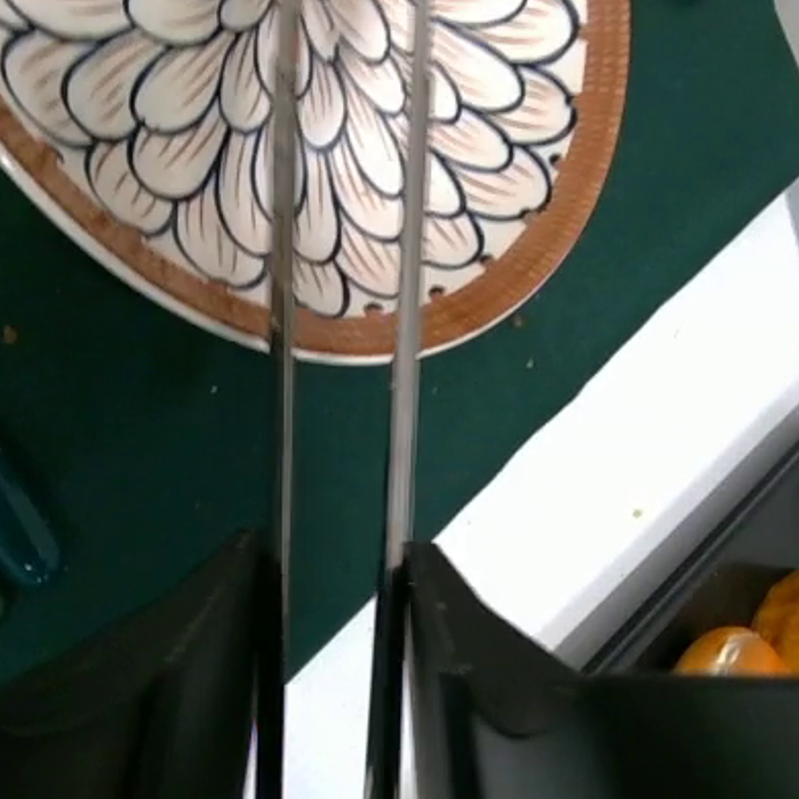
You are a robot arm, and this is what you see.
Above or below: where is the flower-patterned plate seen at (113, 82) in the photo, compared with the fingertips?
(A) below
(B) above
(B)

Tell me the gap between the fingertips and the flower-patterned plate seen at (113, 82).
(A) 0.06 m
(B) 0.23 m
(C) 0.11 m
(C)

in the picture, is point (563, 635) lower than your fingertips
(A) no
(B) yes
(B)

